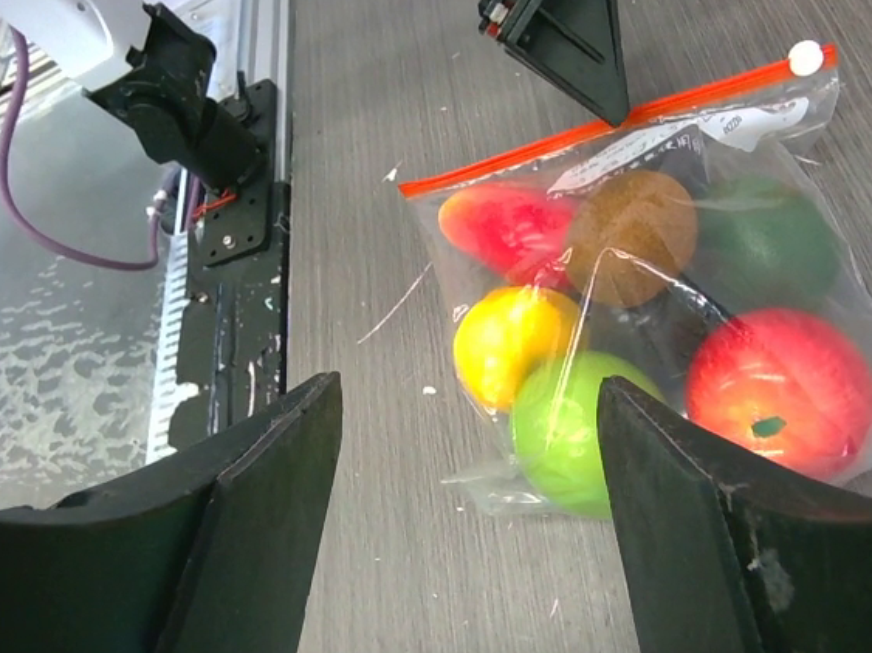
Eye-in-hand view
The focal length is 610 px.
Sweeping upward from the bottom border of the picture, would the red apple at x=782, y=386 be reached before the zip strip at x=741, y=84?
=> Yes
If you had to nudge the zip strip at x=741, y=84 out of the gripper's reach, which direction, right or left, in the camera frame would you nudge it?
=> Right
